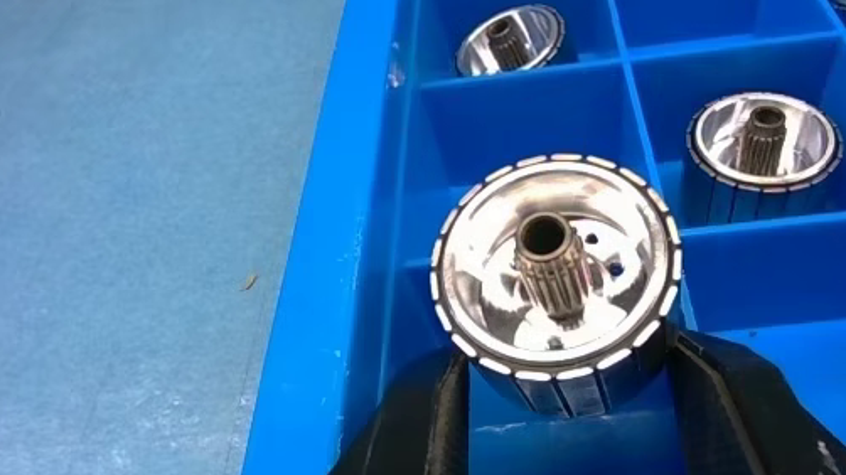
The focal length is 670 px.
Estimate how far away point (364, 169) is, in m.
0.118
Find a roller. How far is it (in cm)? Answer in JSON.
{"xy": [556, 282], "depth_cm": 9.7}
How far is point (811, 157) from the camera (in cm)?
14.1
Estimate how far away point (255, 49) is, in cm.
24.3
